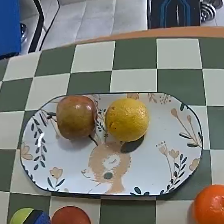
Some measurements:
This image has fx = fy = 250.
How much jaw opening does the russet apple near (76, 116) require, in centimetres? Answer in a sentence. To fit around the russet apple near (76, 116), the fingers should spread 5.8 centimetres.
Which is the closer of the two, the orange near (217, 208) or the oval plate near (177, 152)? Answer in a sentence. Looking at the orange near (217, 208) and the oval plate near (177, 152), the camera sits closer to the orange.
